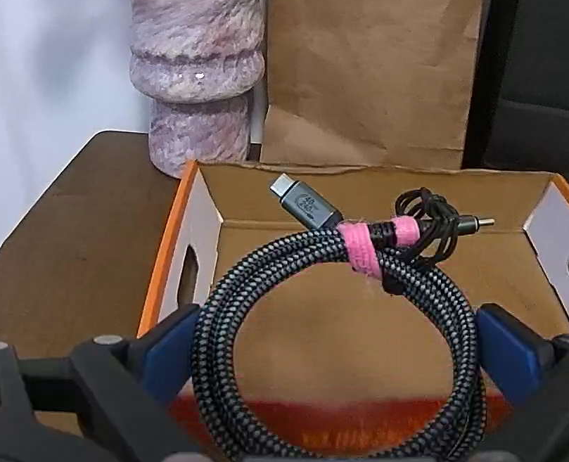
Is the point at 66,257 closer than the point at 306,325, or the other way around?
the point at 306,325

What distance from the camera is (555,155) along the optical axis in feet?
1.46

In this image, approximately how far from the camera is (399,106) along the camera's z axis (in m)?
0.49

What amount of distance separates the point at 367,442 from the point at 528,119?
317mm

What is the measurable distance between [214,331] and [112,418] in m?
0.07

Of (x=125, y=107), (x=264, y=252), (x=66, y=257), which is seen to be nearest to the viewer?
(x=264, y=252)

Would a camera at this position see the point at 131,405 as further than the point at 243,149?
No

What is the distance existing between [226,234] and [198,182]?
0.06m

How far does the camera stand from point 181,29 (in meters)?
0.42

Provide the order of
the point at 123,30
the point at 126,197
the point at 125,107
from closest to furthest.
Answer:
the point at 126,197 < the point at 123,30 < the point at 125,107

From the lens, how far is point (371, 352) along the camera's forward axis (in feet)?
1.22

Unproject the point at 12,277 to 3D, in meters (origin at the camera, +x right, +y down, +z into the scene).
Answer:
(-0.239, 0.044, 0.417)

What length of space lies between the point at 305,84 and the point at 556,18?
0.820ft

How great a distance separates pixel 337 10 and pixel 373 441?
1.217ft

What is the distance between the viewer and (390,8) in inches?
17.41

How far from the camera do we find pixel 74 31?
57.8 centimetres

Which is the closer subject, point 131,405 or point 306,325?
point 131,405

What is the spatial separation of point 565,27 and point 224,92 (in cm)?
31.0

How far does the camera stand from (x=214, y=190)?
45.3 cm

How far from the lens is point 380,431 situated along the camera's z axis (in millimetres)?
278

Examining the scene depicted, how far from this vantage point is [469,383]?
0.13m

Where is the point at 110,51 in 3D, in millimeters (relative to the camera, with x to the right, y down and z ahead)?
(-215, -211, 586)

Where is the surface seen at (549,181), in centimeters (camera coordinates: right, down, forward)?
(24.4, -4.3, 43.9)
